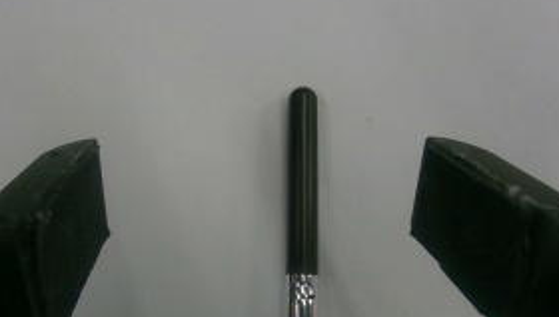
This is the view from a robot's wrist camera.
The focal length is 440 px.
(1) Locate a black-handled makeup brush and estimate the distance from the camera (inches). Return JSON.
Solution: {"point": [300, 238], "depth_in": 6}
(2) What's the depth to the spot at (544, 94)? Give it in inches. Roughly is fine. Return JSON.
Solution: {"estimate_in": 7}
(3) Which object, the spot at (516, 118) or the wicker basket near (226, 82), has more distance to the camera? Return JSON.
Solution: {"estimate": null}
